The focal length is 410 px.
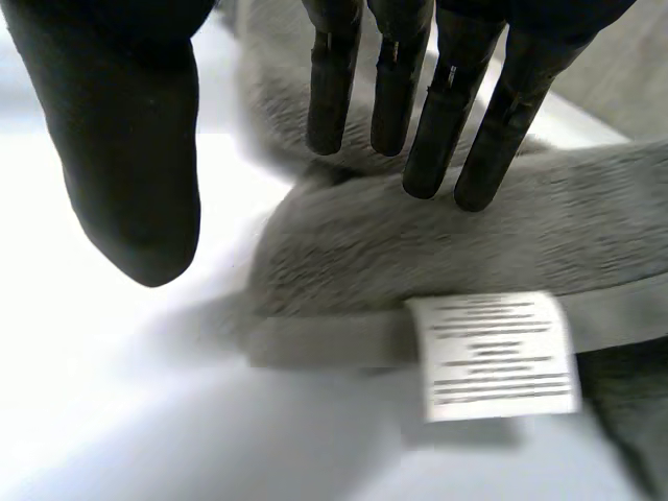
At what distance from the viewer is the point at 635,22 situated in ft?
1.915

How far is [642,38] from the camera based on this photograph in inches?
22.88

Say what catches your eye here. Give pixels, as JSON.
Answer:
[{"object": "white sewn-in label", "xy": [502, 356]}]

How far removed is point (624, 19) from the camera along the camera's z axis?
59.2 cm

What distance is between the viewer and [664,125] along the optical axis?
0.583 metres

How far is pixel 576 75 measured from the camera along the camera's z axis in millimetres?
651

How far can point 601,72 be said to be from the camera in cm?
62.5

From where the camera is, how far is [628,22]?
589 millimetres
